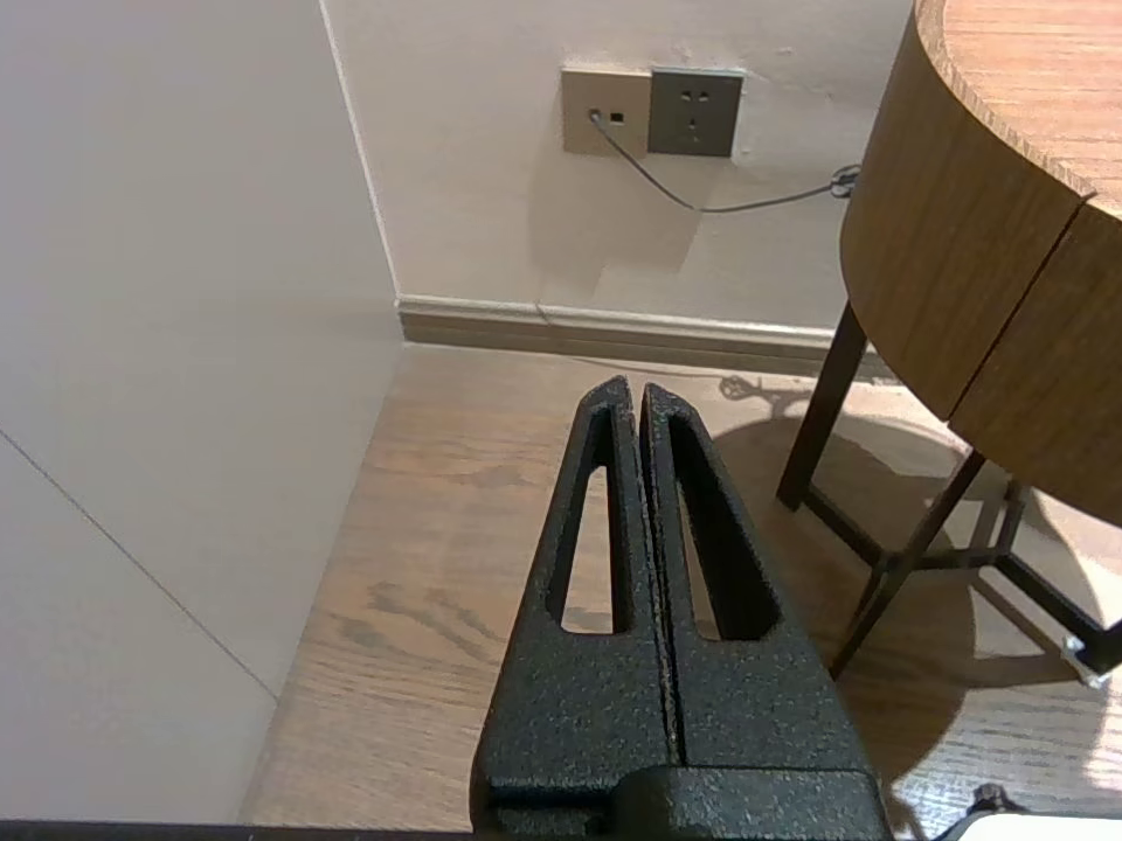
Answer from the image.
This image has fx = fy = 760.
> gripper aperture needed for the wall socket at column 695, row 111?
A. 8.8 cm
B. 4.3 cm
A
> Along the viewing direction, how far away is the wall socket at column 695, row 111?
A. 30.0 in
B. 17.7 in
A
